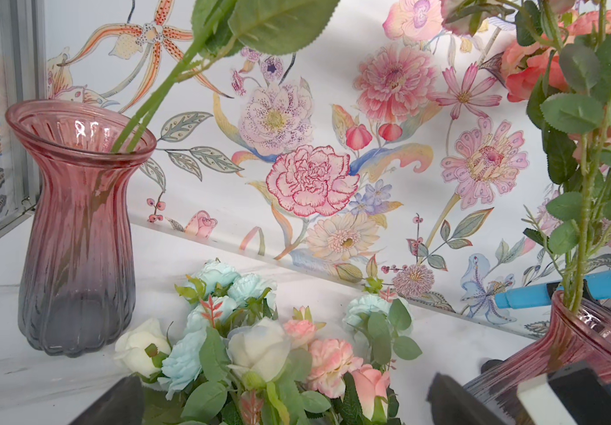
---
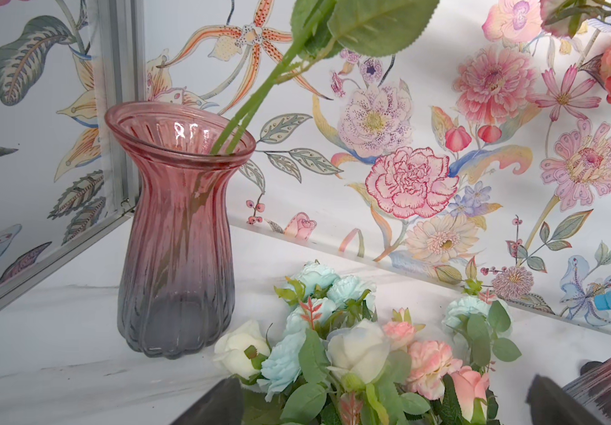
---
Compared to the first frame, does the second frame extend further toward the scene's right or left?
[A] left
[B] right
A
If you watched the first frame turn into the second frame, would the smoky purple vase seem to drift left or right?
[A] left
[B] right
B
